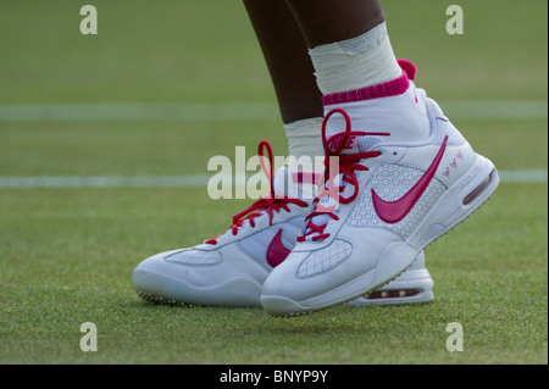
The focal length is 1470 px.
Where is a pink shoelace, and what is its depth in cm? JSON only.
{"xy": [336, 171], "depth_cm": 142.4}
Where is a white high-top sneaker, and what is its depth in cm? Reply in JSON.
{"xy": [245, 259], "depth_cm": 153.4}
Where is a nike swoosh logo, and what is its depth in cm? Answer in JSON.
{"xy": [410, 196], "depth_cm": 140.9}
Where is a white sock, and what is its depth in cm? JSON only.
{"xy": [355, 62], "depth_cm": 139.3}
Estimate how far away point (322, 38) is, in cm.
138.4
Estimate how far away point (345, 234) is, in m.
1.393
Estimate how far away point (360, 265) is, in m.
1.375
